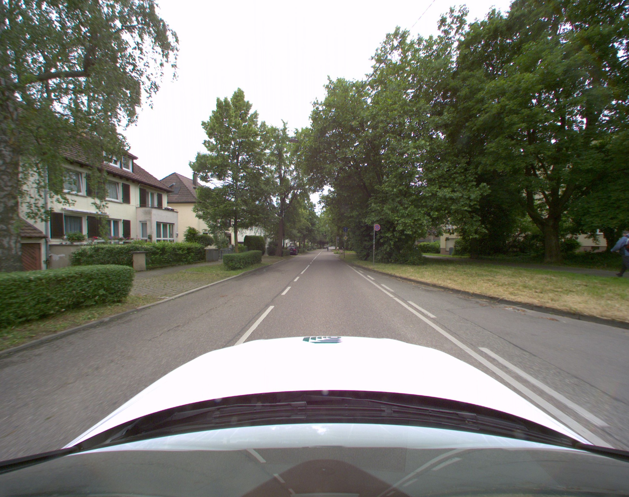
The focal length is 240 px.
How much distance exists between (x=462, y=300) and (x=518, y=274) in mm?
6410

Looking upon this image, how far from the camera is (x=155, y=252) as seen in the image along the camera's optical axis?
14679mm

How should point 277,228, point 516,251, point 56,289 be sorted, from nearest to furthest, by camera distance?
point 56,289
point 516,251
point 277,228

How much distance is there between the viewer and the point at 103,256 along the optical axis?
13341 millimetres

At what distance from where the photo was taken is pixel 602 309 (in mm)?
4929

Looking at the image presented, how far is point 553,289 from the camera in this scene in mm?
6980

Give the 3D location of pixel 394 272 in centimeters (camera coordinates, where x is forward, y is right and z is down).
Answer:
(1261, 404, 133)

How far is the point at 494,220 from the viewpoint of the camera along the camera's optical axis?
21549 millimetres

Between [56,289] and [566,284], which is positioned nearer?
[56,289]

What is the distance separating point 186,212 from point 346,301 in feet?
90.8

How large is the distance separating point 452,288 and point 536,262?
1403cm

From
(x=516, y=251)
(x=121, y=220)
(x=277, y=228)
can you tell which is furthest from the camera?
(x=277, y=228)

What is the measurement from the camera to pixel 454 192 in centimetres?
1439

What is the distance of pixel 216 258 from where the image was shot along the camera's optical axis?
875 inches

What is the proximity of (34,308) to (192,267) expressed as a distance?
483 inches

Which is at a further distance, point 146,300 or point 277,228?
point 277,228

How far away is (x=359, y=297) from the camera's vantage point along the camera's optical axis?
280 inches

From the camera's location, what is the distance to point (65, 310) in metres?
5.06

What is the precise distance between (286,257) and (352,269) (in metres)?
15.5

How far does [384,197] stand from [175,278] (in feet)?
48.5

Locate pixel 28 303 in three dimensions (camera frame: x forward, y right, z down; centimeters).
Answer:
(426, -525, 100)

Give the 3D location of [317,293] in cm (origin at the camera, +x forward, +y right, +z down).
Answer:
(779, -4, 153)

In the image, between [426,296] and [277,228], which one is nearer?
[426,296]
